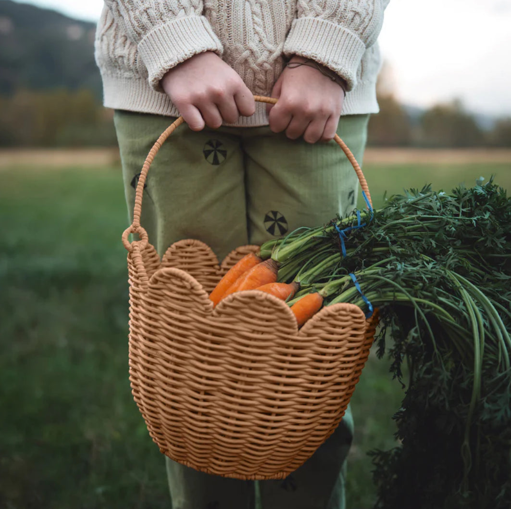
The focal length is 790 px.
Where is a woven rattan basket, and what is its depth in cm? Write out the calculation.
Location: (235, 360)
Endpoints: (125, 232), (311, 454)
Span in pixels = √((311 - 125)² + (454 - 232)²) = 290 px
Real span ≈ 27.7 cm
Depth = focal length × real span / span in pixels = 790 × 27.7 / 290 = 75.5 cm
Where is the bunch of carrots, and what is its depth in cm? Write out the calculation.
Location: (267, 284)
Endpoints: (227, 272), (322, 305)
Span in pixels = √((322 - 227)² + (305 - 272)²) = 101 px
Real span ≈ 10.7 cm
Depth = focal length × real span / span in pixels = 790 × 10.7 / 101 = 83.7 cm
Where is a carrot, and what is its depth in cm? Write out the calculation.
Location: (255, 277)
Endpoints: (220, 299), (278, 265)
Span in pixels = √((278 - 220)² + (299 - 265)²) = 67 px
Real span ≈ 7.1 cm
Depth = focal length × real span / span in pixels = 790 × 7.1 / 67 = 83.7 cm
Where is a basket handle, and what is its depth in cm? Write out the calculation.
Location: (161, 143)
Endpoints: (136, 192), (347, 146)
Span in pixels = √((347 - 136)² + (192 - 146)²) = 216 px
Real span ≈ 22.7 cm
Depth = focal length × real span / span in pixels = 790 × 22.7 / 216 = 83.0 cm
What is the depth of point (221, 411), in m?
0.742
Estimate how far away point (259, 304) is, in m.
0.712
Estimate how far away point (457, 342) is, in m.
0.732
